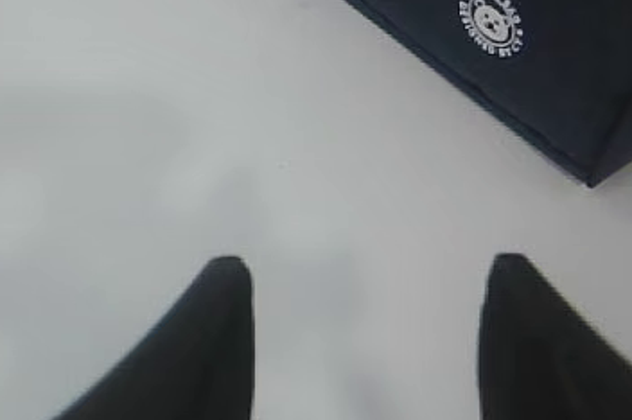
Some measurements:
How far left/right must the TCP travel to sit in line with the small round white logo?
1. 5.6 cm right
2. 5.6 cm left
1. 5.6 cm right
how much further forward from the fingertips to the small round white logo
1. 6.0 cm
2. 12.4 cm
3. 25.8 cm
3. 25.8 cm
